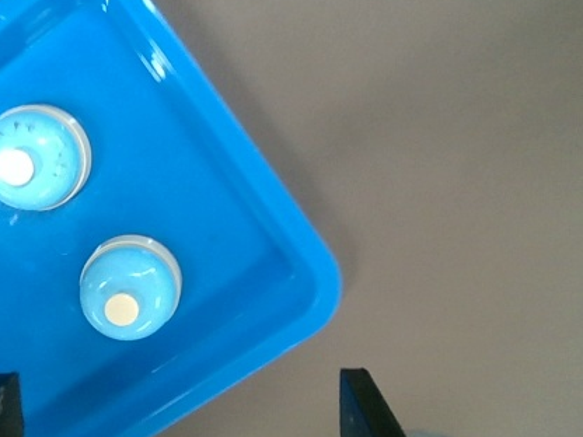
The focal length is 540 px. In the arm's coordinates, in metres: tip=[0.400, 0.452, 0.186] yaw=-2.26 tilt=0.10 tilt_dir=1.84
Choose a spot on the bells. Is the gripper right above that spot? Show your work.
Bells: pixel (34, 157)
Where the gripper would land: (212, 220)
Error right in the picture ≈ -0.096 m
Error up in the picture ≈ 0.046 m
Picture right, in the arm's axes = (cos(yaw), sin(yaw)) = (cos(-2.26), sin(-2.26)) = (-0.636, -0.772)
Picture up, in the arm's axes = (-sin(yaw), cos(yaw)) = (0.772, -0.636)
Move = error right * picture right + error up * picture up = -0.096 * (-0.636, -0.772) + 0.046 * (0.772, -0.636) = (0.097, 0.045) m
Goal = tip + move = (0.400, 0.452) + (0.097, 0.045) = (0.497, 0.497) m
Distance to move = sqrt(0.097^2 + 0.045^2) = 0.107 m
Lined up (within 0.02 m)? 0.107 >= 0.02, so no
